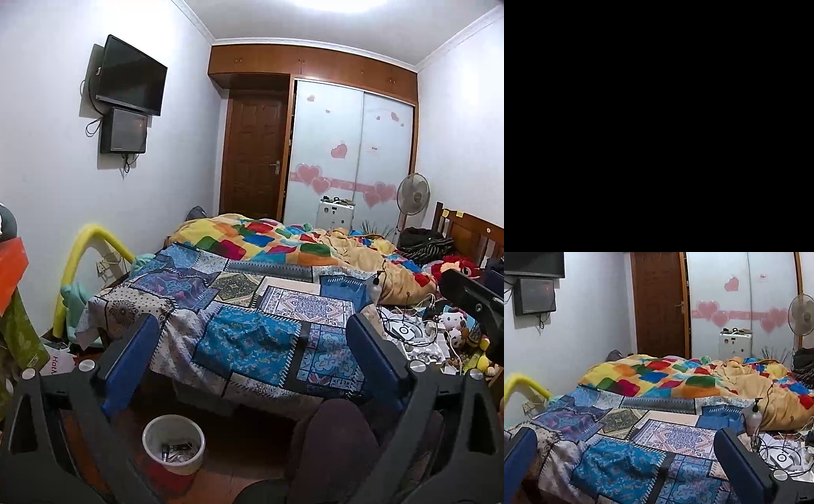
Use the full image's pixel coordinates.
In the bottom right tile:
depth of the spot at (x=530, y=287):
125 cm
lens-to-spot at (x=726, y=287) distance:
228 cm
closer to camera (the spot at (x=680, y=495) vs the spot at (x=691, y=309)):
the spot at (x=680, y=495)
the spot at (x=748, y=318) range from camera:
234 cm
the spot at (x=690, y=318) vs the spot at (x=553, y=301) nearer:
the spot at (x=553, y=301)
line length the spot at (x=530, y=287) to the spot at (x=726, y=287):
208 cm
